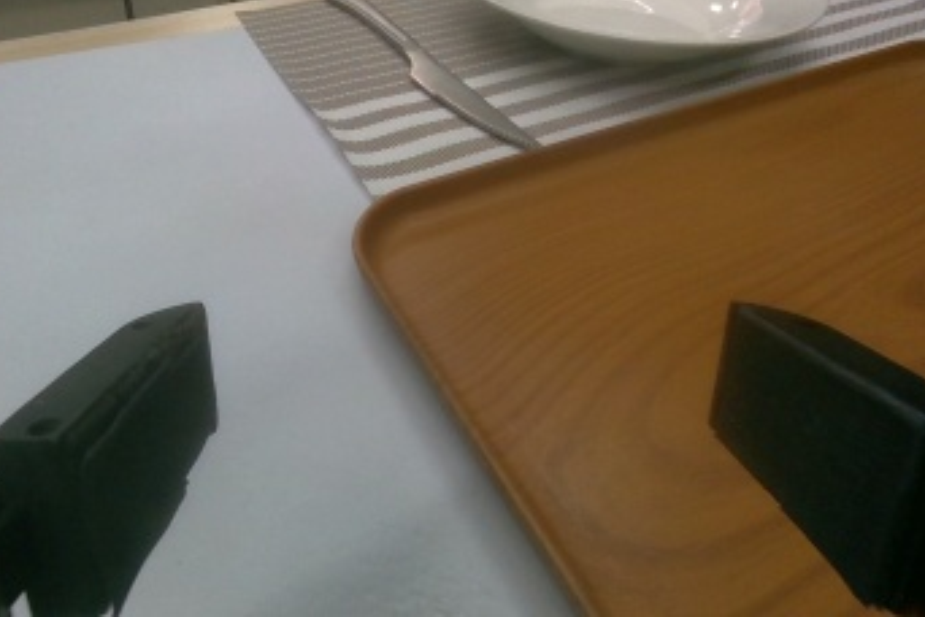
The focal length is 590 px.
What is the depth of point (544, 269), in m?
0.21
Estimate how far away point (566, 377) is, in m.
0.18
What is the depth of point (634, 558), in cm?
14.4
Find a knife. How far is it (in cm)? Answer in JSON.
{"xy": [431, 77], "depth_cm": 31.8}
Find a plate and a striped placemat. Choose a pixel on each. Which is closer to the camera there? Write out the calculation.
Plate: pixel (618, 14), depth ≈ 37.3 cm
Striped placemat: pixel (566, 96), depth ≈ 30.9 cm
Depths: 30.9 < 37.3
Closer: striped placemat
